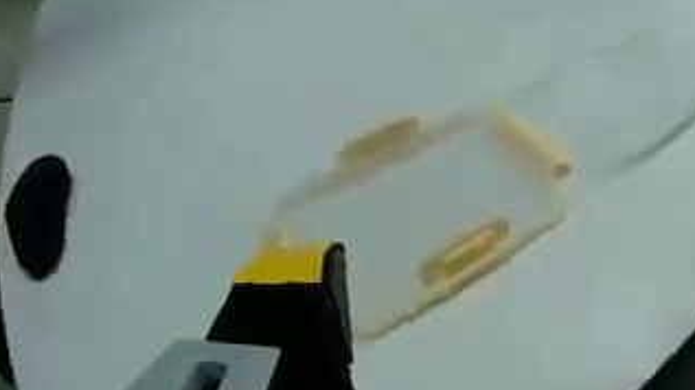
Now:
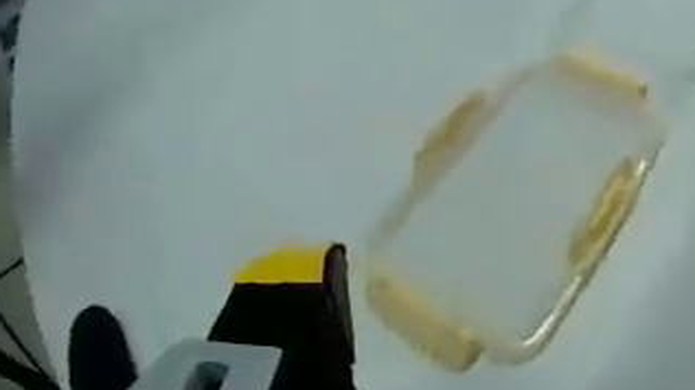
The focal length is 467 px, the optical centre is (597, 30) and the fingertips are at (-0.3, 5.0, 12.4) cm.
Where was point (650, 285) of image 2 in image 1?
[482, 332]
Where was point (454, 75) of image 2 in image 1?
[411, 99]
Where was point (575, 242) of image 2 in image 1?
[425, 265]
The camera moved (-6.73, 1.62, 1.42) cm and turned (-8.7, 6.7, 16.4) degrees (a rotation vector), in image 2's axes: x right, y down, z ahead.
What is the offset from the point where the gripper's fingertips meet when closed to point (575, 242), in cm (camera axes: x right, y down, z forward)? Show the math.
In image 1: (425, 265)
Lens distortion: too large to triangulate
Estimated depth ~ 19.7 cm
Right of the camera ~ -1.0 cm
Down from the camera ~ 9.7 cm
From the fingertips = (right, down, depth) - fingertips = (-1.0, 9.7, 19.7) - (-0.3, 5.0, 12.4) = (-0.7, 4.7, 7.3) cm
If I closed now, would that point be between the fingertips? no
